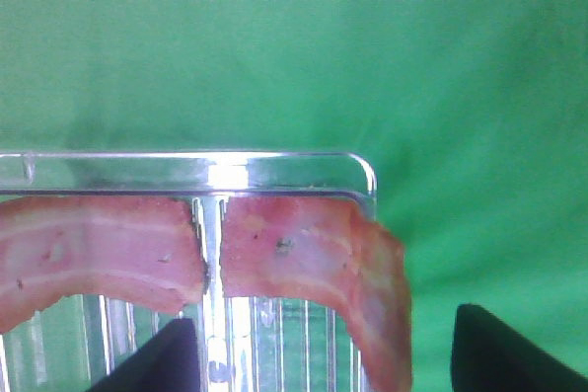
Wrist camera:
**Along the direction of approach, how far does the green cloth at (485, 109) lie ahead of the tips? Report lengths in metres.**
0.090 metres.

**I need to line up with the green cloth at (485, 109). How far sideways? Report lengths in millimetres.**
Right 67 millimetres.

